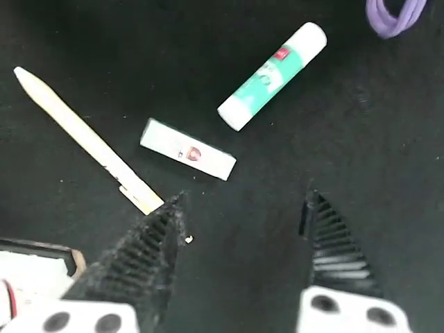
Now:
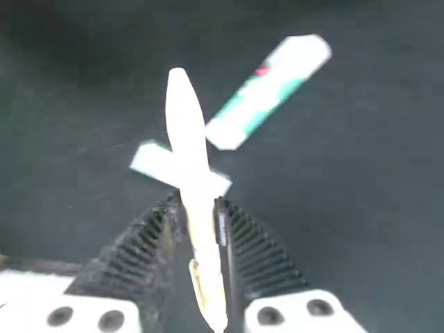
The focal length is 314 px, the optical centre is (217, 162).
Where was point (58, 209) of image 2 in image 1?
[57, 181]
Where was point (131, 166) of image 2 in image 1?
[140, 143]
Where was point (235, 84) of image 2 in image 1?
[248, 67]
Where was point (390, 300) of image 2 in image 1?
hidden
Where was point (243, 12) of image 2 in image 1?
out of view
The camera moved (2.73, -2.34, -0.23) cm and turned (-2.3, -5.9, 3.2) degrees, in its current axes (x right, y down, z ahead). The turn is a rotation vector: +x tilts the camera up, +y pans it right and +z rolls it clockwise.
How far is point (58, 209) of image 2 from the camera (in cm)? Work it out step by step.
Match in image 1: (57, 181)
Lens distortion: small
With the camera's turn undone = (57, 181) rotated by (2.3, 5.9, -3.2) degrees = (97, 175)
Parallax in x = 97 − 58 = 39 px
Pixels from centre = 97 − 217 = -120 px
Depth = (focal length × move right − pixels from centre × move ahead) ÷ parallax = (314 × 2.73 − (-120) × (-0.23)) ÷ 39 = (857.22 − 27.6) ÷ 39 = 829.62 ÷ 39 = 21.3 cm
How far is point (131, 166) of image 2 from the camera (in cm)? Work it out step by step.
Match in image 1: (140, 143)
Lens distortion: small
With the camera's turn undone = (140, 143) rotated by (2.3, 5.9, -3.2) degrees = (172, 134)
Parallax in x = 172 − 131 = 41 px
Pixels from centre = 172 − 217 = -45 px
Depth = (focal length × move right − pixels from centre × move ahead) ÷ parallax = (314 × 2.73 − (-45) × (-0.23)) ÷ 41 = (857.22 − 10.35) ÷ 41 = 846.87 ÷ 41 = 20.7 cm
